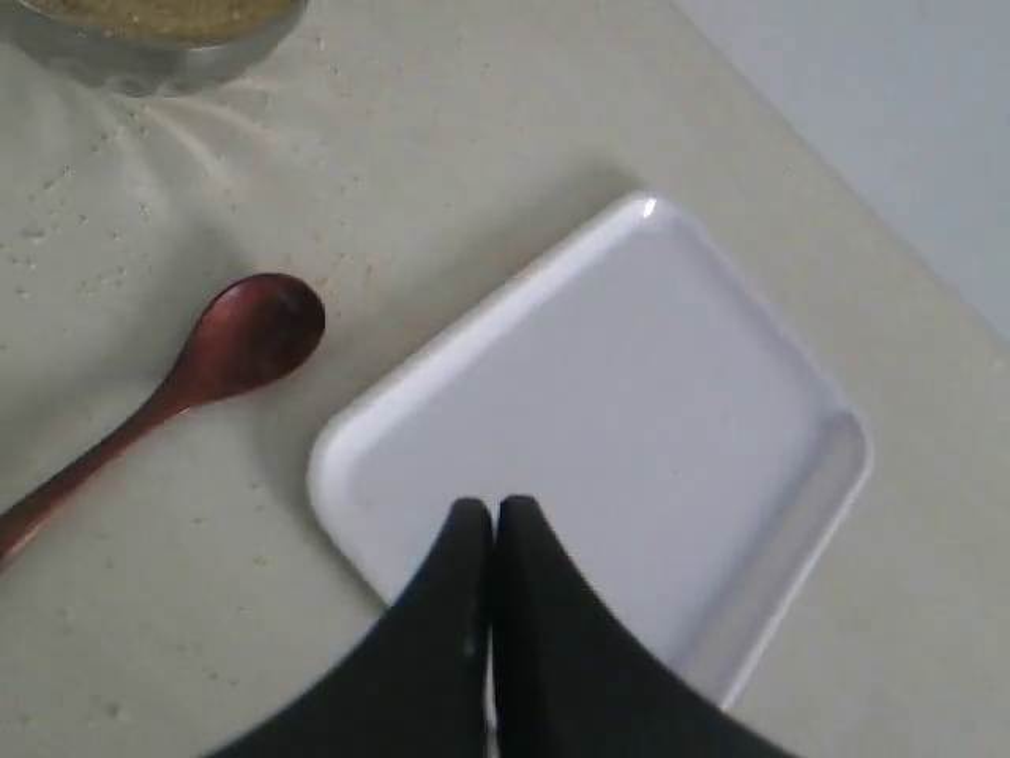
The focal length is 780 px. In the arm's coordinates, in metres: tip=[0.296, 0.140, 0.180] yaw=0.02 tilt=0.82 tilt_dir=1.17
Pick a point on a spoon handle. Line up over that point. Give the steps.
Spoon handle: at (22, 521)
Where the gripper would land: (277, 609)
Error right in the image ~ -0.085 m
Error up in the image ~ 0.025 m
Image right, in the arm's axes = (cos(yaw), sin(yaw)) = (cos(0.02), sin(0.02)) = (1.000, 0.020)
Image up, in the arm's axes = (-sin(yaw), cos(yaw)) = (-0.020, 1.000)
Move = error right * image right + error up * image up = -0.085 * (1.000, 0.020) + 0.025 * (-0.020, 1.000) = (-0.086, 0.023) m
Target = tip + move = (0.296, 0.140) + (-0.086, 0.023) = (0.210, 0.163) m
Distance to move = sqrt((-0.086)**2 + 0.023**2) = 0.089 m
Lined up already (within 0.02 m)? 0.089 >= 0.02, so no
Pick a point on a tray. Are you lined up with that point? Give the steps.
Tray: at (622, 387)
Where the gripper would land: (277, 609)
Error right in the image ~ 0.153 m
Error up in the image ~ 0.107 m
Image right, in the arm's axes = (cos(yaw), sin(yaw)) = (cos(0.02), sin(0.02)) = (1.000, 0.020)
Image up, in the arm's axes = (-sin(yaw), cos(yaw)) = (-0.020, 1.000)
Move = error right * image right + error up * image up = 0.153 * (1.000, 0.020) + 0.107 * (-0.020, 1.000) = (0.151, 0.110) m
Target = tip + move = (0.296, 0.140) + (0.151, 0.110) = (0.447, 0.250) m
Distance to move = sqrt(0.151**2 + 0.110**2) = 0.187 m
Lined up (within 0.02 m)? 0.187 >= 0.02, so no
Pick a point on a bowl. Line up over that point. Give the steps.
Bowl: at (138, 70)
Where the gripper would land: (277, 609)
Error right in the image ~ -0.076 m
Error up in the image ~ 0.172 m
Image right, in the arm's axes = (cos(yaw), sin(yaw)) = (cos(0.02), sin(0.02)) = (1.000, 0.020)
Image up, in the arm's axes = (-sin(yaw), cos(yaw)) = (-0.020, 1.000)
Move = error right * image right + error up * image up = -0.076 * (1.000, 0.020) + 0.172 * (-0.020, 1.000) = (-0.079, 0.170) m
Target = tip + move = (0.296, 0.140) + (-0.079, 0.170) = (0.217, 0.310) m
Distance to move = sqrt((-0.079)**2 + 0.170**2) = 0.187 m
Lined up already (within 0.02 m)? 0.187 >= 0.02, so no
